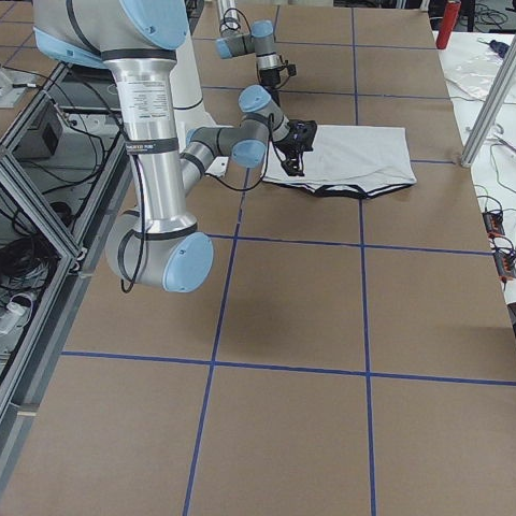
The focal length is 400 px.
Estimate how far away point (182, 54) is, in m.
1.139
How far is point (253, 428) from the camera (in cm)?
93.4
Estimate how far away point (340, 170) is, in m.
1.407
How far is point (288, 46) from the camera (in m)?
1.935
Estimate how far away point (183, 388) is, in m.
0.986
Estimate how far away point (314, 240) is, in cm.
125.4
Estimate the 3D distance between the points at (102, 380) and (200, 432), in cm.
28.9
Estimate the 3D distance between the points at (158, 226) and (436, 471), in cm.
79.5
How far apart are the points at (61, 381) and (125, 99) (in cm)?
74.0
